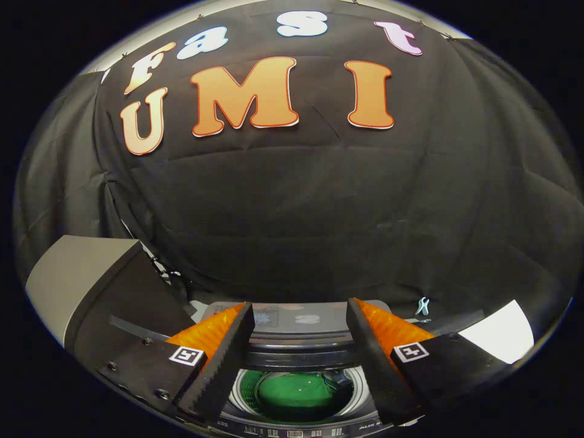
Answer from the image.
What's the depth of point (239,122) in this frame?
about 23.2 inches

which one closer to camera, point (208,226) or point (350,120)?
point (350,120)

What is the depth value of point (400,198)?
about 27.0 inches

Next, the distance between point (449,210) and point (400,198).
about 9.8 inches

